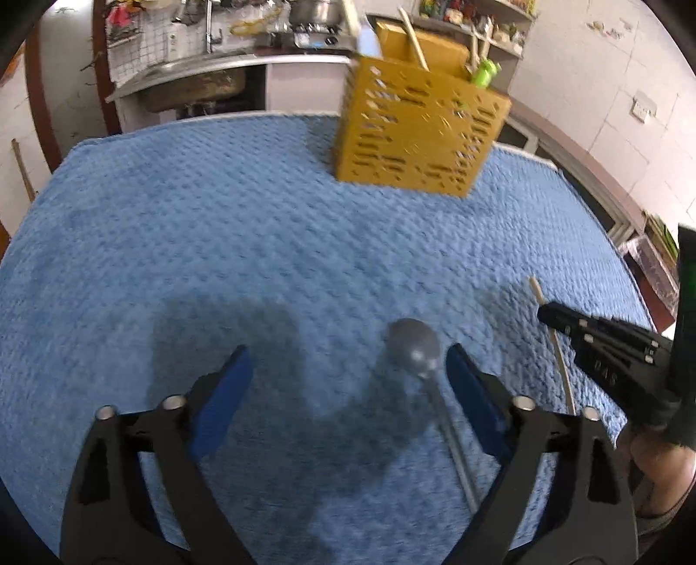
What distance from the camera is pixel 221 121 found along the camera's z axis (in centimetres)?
31.5

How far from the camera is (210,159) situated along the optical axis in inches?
9.98

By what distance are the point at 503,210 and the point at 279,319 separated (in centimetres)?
28.8

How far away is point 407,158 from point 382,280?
0.130 metres

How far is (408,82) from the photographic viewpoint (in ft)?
0.573

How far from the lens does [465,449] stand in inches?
5.14

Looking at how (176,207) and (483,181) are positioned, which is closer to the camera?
(176,207)

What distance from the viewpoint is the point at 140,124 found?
2.392ft

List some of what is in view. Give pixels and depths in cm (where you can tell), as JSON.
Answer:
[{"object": "holder", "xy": [417, 139], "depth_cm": 22.1}, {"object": "grey metal spoon", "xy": [415, 345], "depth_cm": 16.8}, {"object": "sink counter", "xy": [194, 70], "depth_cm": 59.2}, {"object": "chopstick", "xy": [555, 343], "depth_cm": 17.8}, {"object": "pot", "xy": [313, 11]}, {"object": "blue cloth", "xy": [217, 243], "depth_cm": 19.0}]

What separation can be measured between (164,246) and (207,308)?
7.5 cm

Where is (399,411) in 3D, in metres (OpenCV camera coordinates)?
(0.030, 0.079, 0.142)

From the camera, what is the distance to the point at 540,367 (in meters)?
0.170

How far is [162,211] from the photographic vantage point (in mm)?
200

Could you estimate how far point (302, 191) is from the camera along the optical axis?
23.9 cm

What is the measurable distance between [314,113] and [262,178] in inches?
7.48

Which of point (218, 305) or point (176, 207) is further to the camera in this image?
point (176, 207)

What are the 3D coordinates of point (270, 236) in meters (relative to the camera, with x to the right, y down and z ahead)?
(-0.060, -0.032, 0.202)

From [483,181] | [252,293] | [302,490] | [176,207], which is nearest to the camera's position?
[302,490]
